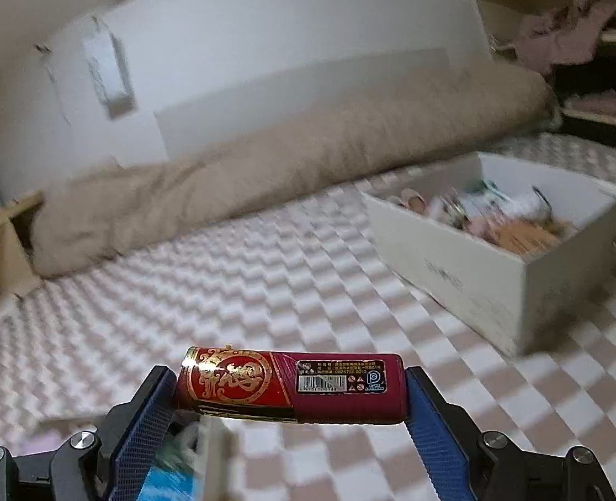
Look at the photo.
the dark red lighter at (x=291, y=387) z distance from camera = 4.0 in
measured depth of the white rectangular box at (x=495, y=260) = 11.1 in
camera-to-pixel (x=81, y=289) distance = 31.6 in
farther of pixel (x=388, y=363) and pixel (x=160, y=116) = pixel (x=160, y=116)
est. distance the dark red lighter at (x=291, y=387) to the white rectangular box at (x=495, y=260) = 10.1 in
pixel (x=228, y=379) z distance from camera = 4.1 in
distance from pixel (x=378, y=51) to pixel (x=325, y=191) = 26.7 in
